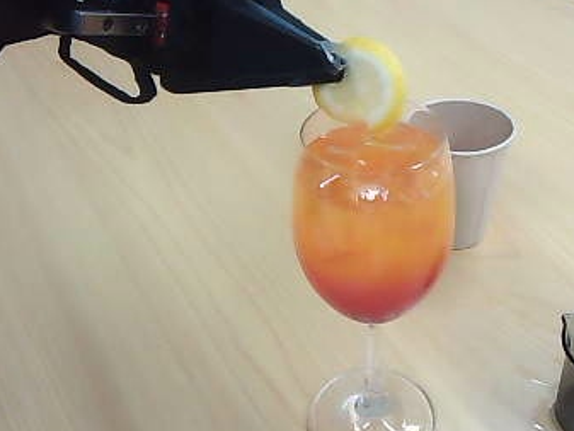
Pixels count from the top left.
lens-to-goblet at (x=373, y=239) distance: 12.9 inches
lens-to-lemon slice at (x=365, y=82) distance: 13.6 inches
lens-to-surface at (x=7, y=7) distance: 15.2 inches
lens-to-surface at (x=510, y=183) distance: 24.8 inches
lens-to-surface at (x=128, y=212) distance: 25.0 inches
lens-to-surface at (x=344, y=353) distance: 19.6 inches
